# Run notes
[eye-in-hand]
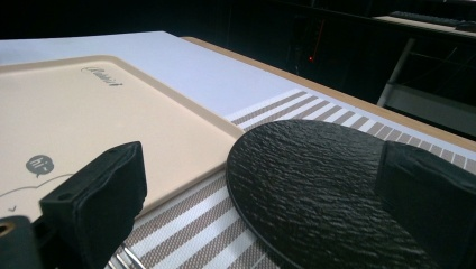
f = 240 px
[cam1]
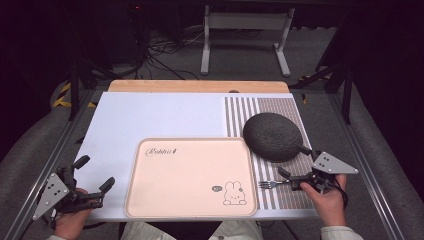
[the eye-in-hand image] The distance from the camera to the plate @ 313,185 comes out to 9.0 inches.
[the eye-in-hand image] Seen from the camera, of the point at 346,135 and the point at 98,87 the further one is the point at 98,87.
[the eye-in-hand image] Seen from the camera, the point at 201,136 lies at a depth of 11.3 inches.
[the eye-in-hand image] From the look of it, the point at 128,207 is 3.0 inches from the camera.
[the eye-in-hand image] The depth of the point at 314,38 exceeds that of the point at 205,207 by 53.9 inches.
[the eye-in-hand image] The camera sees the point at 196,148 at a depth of 10.6 inches.
